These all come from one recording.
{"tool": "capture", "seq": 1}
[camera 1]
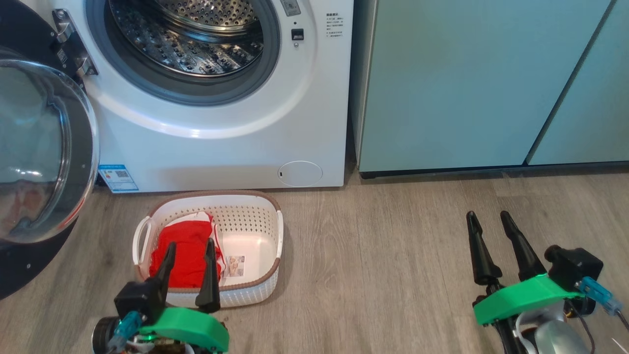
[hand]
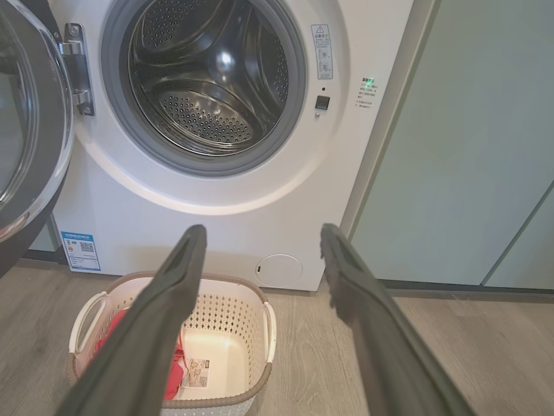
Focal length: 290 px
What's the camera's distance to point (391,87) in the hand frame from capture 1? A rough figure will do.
Measured from the camera, point (391,87) in the hand frame from capture 1 is 0.49m away.
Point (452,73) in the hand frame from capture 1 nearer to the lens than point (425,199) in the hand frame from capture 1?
Yes
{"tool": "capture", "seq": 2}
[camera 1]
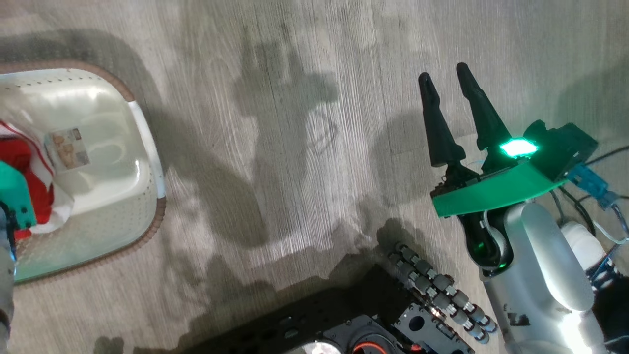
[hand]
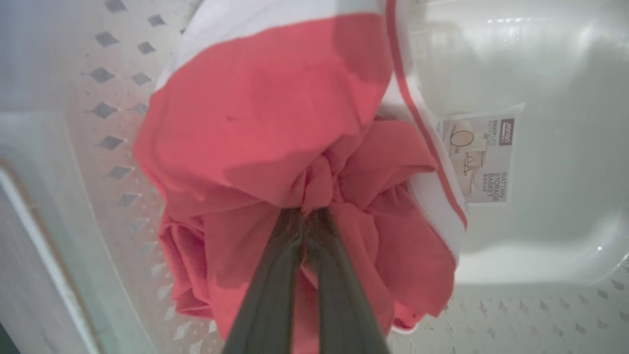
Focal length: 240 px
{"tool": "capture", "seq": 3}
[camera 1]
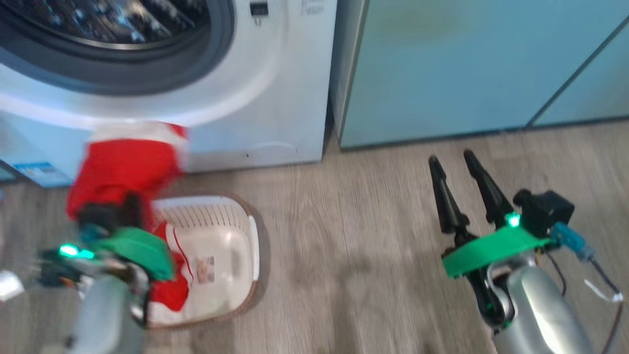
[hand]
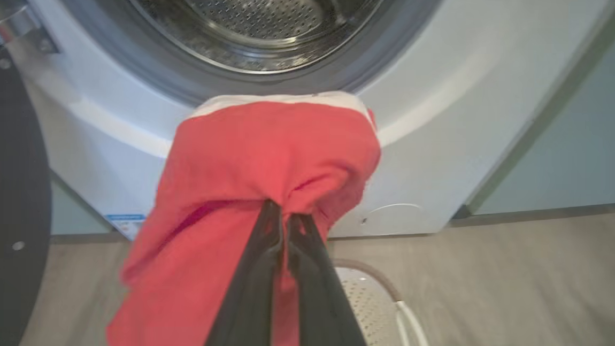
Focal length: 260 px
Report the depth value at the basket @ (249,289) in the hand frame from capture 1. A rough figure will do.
From the look of it, the basket @ (249,289) in the hand frame from capture 1 is 0.57m from the camera.
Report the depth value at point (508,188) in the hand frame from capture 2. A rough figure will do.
The range from the camera to point (508,188) in the hand frame from capture 2 is 0.15m.
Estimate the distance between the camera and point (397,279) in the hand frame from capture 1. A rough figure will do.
The camera's distance to point (397,279) in the hand frame from capture 1 comes out to 0.75m.
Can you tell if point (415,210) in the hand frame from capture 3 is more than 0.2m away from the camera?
Yes
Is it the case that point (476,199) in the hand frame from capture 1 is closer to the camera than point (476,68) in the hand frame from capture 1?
No
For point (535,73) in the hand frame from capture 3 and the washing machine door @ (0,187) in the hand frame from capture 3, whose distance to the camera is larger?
Out of point (535,73) in the hand frame from capture 3 and the washing machine door @ (0,187) in the hand frame from capture 3, the one further from the camera is point (535,73) in the hand frame from capture 3.
